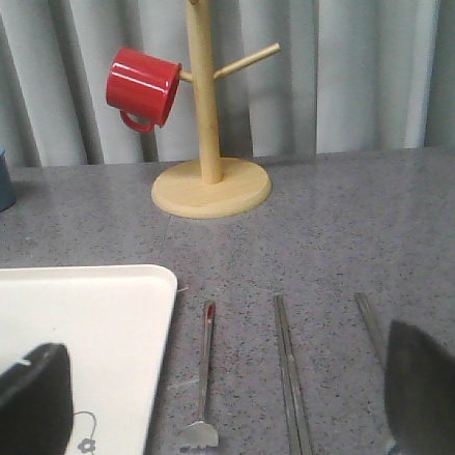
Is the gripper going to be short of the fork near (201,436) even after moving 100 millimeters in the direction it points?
Yes
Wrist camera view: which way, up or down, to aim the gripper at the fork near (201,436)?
down
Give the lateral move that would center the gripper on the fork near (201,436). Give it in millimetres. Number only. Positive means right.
-17
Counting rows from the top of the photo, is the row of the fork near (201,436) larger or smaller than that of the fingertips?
Larger
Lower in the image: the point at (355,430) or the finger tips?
The point at (355,430)
